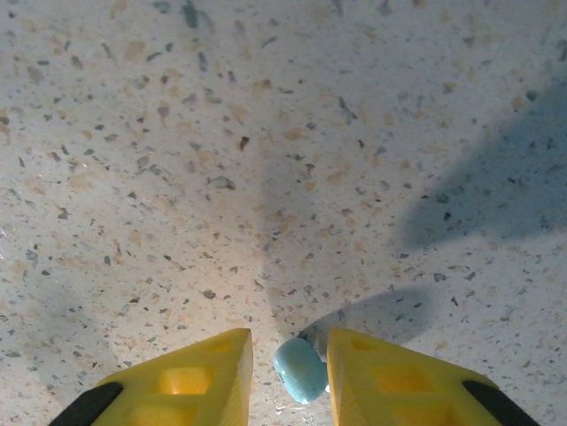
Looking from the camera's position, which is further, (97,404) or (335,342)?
(335,342)

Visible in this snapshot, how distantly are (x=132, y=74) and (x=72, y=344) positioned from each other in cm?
8.9

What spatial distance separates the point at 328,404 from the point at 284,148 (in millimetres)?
100

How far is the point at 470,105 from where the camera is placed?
84 millimetres

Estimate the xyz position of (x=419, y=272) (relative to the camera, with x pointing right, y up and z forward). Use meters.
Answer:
(0.041, -0.017, 0.106)

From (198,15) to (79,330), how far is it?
0.327 ft

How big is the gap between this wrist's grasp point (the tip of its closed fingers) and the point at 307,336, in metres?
0.024

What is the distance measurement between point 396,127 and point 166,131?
2.22 inches

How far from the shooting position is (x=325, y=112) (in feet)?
0.274

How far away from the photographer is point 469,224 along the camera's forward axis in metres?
0.099

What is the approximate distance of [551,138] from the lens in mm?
89

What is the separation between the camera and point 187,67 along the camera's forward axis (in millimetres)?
78

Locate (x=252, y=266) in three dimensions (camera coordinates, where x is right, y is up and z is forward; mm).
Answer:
(-10, -15, 102)

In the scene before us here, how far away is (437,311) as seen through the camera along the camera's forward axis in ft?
0.370

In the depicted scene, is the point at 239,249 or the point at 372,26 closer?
the point at 372,26

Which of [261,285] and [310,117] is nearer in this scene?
[310,117]

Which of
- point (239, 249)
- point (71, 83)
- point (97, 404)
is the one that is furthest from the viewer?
point (239, 249)

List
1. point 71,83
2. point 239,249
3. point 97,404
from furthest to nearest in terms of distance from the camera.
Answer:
point 239,249
point 71,83
point 97,404

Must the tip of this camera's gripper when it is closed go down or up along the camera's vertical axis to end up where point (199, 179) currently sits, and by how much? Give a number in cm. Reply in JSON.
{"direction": "up", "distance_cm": 4.4}

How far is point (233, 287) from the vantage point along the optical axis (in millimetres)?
105

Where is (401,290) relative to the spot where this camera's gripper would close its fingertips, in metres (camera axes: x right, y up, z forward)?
(0.035, 0.011, 0.015)

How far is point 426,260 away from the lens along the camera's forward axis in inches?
4.08

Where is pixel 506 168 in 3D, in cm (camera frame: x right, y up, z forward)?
(5.9, 1.3, 9.2)

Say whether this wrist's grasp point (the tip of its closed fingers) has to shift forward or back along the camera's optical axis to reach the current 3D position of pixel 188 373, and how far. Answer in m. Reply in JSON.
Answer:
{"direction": "back", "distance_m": 0.022}

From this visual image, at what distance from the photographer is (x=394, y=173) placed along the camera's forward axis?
0.091m

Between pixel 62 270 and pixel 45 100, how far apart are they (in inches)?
1.89
